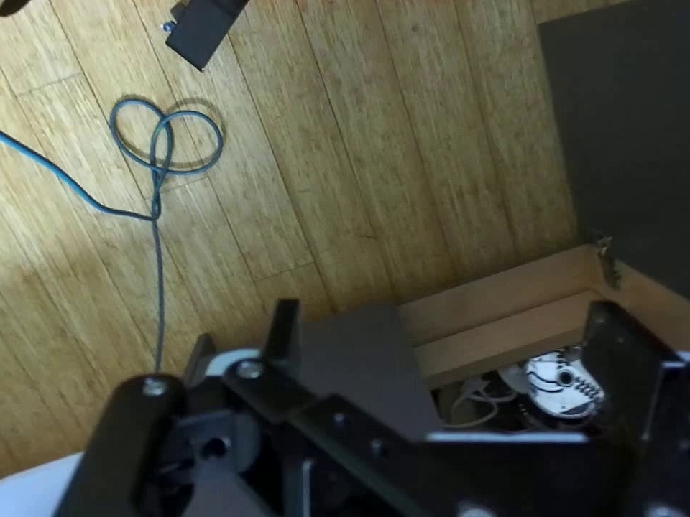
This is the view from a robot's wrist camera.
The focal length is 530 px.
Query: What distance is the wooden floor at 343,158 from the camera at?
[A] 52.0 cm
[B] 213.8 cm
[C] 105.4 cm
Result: C
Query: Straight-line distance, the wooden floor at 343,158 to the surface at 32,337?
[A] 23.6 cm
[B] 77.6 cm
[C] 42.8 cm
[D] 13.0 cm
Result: B
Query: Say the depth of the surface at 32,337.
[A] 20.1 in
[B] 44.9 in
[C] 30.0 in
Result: B
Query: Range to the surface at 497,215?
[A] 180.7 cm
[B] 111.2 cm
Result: B
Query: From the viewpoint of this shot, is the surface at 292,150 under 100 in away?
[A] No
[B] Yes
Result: B
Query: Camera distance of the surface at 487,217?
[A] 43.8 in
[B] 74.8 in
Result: A
